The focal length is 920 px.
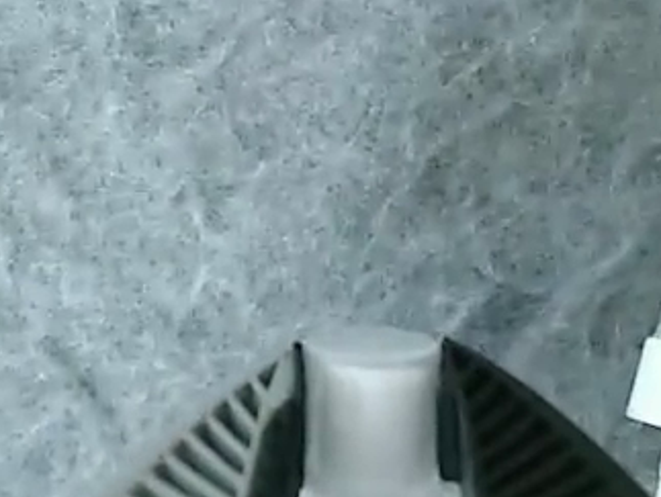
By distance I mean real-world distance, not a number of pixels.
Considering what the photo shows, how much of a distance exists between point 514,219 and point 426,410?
61 millimetres

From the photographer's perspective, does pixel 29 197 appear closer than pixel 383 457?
No

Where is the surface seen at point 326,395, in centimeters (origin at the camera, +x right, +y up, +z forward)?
(-0.1, -2.1, 13.0)

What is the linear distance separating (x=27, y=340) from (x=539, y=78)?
0.372 feet

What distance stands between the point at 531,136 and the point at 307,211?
0.047 meters

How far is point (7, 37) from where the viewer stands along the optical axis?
0.632 feet

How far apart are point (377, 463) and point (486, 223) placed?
0.216 feet

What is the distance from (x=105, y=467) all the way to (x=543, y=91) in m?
0.114

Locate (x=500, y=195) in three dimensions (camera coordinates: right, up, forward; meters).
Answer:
(0.033, 0.011, 0.180)

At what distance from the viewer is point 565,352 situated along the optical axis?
6.96 inches

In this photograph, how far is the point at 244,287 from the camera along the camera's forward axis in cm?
18.5

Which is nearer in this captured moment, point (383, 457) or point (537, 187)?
point (383, 457)

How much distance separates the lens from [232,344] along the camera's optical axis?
18.5 cm

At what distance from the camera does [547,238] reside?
0.585ft

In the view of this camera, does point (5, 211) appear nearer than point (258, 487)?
No

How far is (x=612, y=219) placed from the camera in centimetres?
17.7

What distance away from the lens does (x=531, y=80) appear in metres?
0.180

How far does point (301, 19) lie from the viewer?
7.32 inches

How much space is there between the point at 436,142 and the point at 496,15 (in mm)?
28

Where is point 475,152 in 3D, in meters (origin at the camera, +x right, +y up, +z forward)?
(0.029, 0.019, 0.181)

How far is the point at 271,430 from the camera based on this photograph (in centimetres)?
11.5
